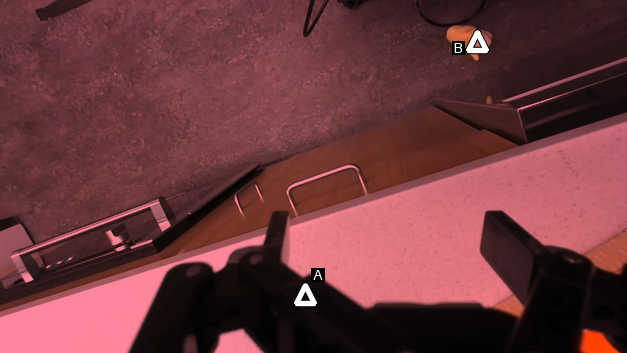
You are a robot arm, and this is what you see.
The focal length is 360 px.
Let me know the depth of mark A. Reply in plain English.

Depth: 9.1 centimeters.

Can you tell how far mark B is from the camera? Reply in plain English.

104.3 centimeters.

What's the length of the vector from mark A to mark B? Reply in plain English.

The distance is about 114.4 centimeters.

